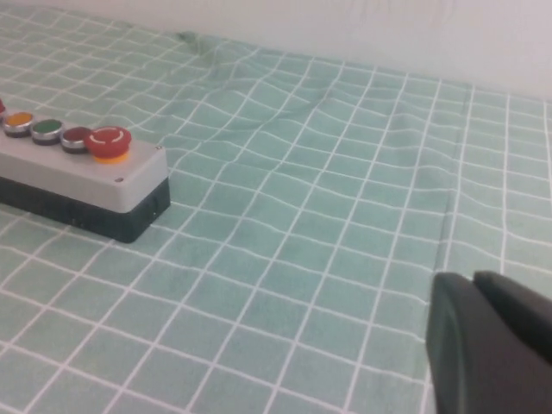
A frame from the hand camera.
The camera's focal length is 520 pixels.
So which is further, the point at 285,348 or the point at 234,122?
The point at 234,122.
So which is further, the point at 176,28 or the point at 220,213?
The point at 176,28.
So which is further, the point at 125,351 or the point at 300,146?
The point at 300,146.
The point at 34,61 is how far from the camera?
~790 millimetres.
